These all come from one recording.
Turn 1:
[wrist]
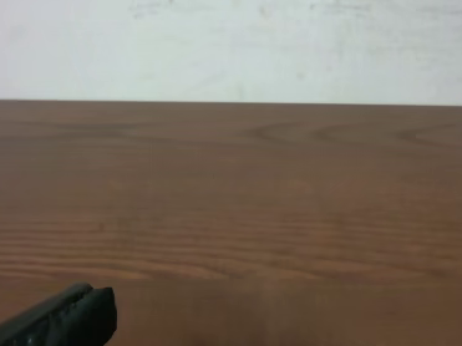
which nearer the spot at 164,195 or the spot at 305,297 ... the spot at 305,297
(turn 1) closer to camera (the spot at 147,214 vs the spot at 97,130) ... the spot at 147,214
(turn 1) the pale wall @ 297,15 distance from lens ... 54 cm
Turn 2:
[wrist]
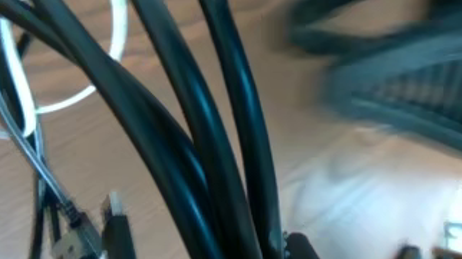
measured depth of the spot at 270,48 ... 49 cm
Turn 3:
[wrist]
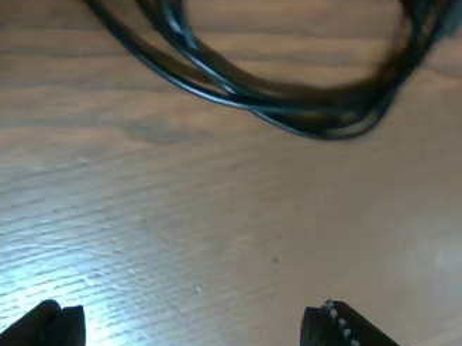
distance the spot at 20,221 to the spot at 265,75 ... 12 cm
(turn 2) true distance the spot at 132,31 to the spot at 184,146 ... 31 cm
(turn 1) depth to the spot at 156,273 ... 34 cm
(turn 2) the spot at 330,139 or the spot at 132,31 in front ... the spot at 132,31
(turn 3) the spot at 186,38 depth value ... 19 cm
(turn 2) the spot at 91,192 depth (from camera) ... 34 cm
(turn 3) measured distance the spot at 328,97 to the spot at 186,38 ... 8 cm
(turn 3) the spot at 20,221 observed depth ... 17 cm
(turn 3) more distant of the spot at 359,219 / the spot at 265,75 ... the spot at 359,219
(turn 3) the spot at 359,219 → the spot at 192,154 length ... 11 cm
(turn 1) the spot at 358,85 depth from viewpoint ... 58 cm
